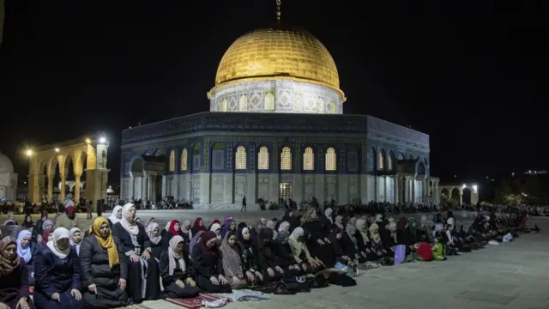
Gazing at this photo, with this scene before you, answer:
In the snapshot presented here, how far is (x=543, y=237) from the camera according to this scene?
1812 cm

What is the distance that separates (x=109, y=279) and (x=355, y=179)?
2943cm

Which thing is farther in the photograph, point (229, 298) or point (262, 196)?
point (262, 196)

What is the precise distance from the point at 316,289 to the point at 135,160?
34.6m

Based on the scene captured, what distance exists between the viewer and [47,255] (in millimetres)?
6465

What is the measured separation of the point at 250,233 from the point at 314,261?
144 centimetres

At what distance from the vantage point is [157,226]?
8.34 meters

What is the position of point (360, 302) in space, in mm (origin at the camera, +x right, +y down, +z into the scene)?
(1232, 2114, 7270)

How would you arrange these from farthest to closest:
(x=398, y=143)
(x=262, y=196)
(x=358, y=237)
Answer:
1. (x=398, y=143)
2. (x=262, y=196)
3. (x=358, y=237)

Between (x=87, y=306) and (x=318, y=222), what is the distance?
601 centimetres

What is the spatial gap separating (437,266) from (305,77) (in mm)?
29921

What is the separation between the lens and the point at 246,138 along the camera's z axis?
3472cm

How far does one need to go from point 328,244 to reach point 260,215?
47.7ft

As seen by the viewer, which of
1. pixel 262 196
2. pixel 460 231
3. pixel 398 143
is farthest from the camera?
pixel 398 143

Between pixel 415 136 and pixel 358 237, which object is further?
pixel 415 136

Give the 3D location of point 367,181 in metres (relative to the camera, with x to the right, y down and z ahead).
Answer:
(6.48, 1.88, 35.44)

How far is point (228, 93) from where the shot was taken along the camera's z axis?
4072cm

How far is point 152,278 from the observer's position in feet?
24.6

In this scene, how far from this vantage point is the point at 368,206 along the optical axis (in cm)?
3067

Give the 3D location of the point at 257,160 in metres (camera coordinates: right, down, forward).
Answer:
(-1.14, 0.44, 34.66)

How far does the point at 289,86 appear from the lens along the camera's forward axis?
3891 centimetres

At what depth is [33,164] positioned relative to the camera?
135 feet

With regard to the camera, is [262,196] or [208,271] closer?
[208,271]
